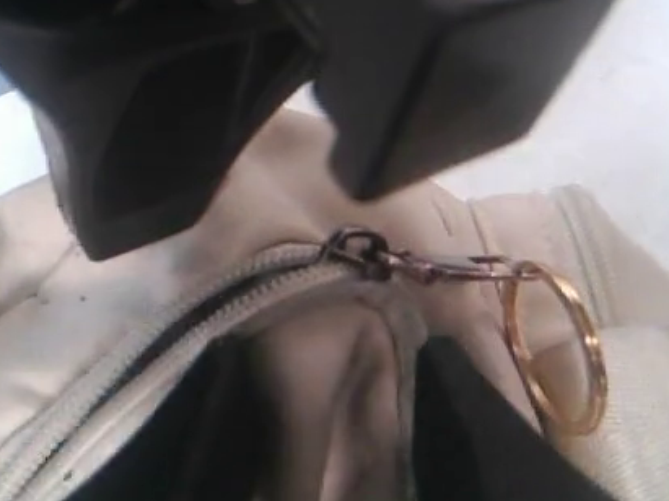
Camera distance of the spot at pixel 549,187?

337 mm

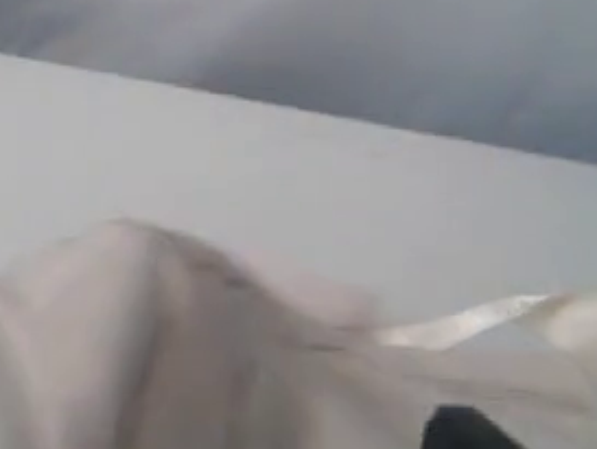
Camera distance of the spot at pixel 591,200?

821 mm

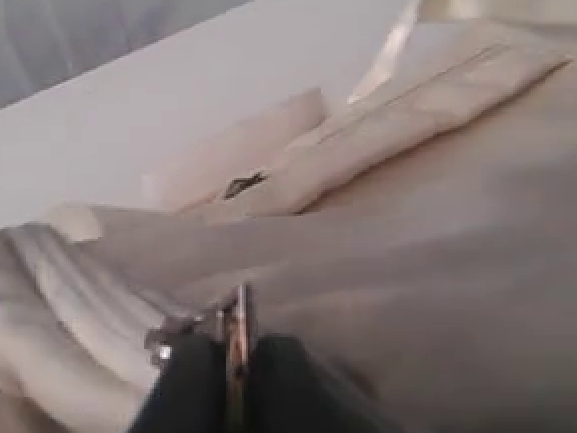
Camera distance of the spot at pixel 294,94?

596 mm

